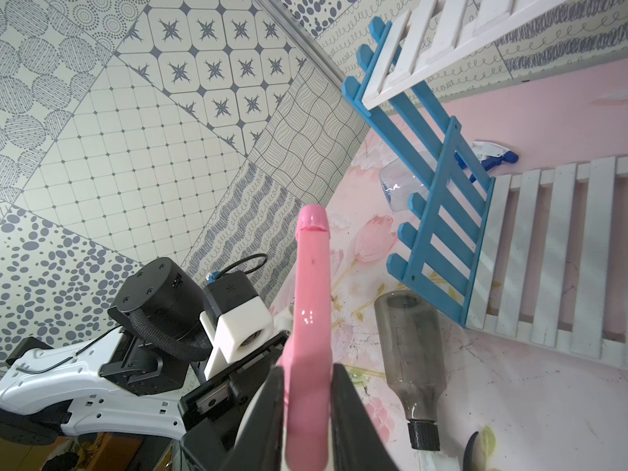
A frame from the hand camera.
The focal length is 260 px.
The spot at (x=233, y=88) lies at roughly 65.8 centimeters from the camera.
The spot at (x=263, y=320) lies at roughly 17.3 centimeters from the camera.
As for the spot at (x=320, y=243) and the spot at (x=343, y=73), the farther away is the spot at (x=343, y=73).
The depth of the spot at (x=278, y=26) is 67.7 centimeters.
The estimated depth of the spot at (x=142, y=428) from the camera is 40.6 centimeters.
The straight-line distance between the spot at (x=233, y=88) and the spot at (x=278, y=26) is 19.6 centimeters.
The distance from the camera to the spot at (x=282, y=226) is 79.4 centimeters.
